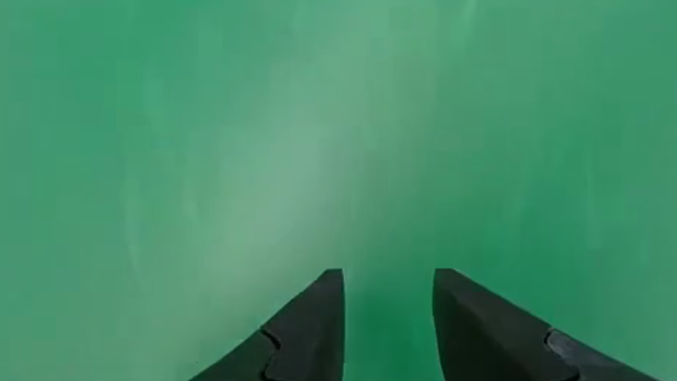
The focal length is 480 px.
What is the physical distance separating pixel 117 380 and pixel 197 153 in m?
0.070

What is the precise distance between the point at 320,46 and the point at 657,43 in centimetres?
10.4

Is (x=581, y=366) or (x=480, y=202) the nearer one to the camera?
(x=581, y=366)

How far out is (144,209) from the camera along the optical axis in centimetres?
14.7

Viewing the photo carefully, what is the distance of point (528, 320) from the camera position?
7.7 centimetres

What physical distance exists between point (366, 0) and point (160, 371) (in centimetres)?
12.9

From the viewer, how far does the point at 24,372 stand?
139 mm

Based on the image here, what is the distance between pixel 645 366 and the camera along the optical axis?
128 millimetres

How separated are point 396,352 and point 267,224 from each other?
0.052 meters

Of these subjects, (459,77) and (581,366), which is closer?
(581,366)

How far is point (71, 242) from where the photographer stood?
0.479 feet

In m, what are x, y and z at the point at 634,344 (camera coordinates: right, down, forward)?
(0.082, 0.043, 0.130)

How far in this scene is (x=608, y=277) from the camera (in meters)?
0.134

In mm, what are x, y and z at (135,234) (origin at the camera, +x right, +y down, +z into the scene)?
(-61, 14, 145)

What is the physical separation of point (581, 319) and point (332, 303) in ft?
0.278

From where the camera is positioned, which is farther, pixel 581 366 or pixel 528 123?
pixel 528 123

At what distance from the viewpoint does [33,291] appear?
0.144 metres

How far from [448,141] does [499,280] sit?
4.4 cm

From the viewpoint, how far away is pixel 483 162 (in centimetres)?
14.3

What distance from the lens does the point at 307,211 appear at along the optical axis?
143 millimetres

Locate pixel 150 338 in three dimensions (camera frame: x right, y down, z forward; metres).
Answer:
(-0.055, 0.043, 0.139)
